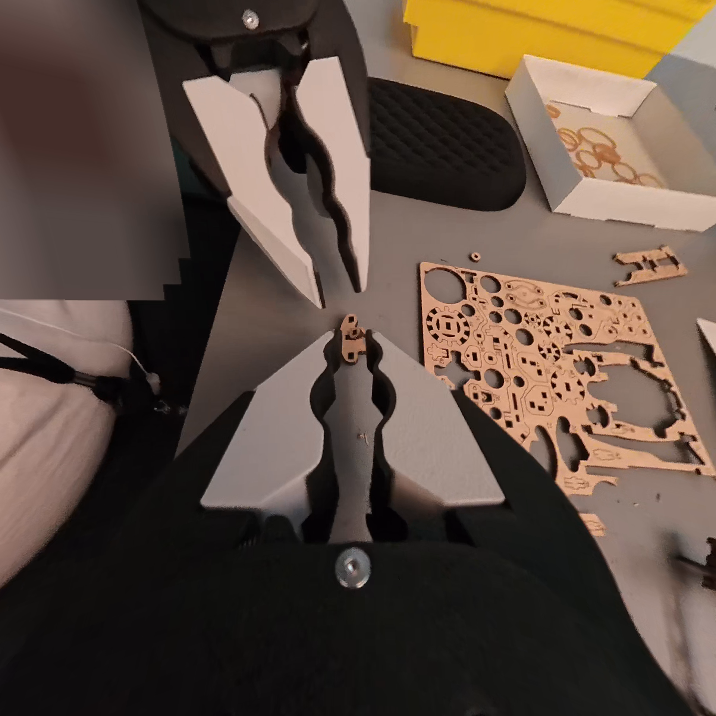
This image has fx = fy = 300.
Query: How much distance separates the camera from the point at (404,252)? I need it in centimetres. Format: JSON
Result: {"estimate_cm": 21.9}
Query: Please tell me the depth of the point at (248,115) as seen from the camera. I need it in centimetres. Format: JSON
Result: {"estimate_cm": 12.5}
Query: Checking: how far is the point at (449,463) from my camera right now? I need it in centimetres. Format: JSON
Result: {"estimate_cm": 7.2}
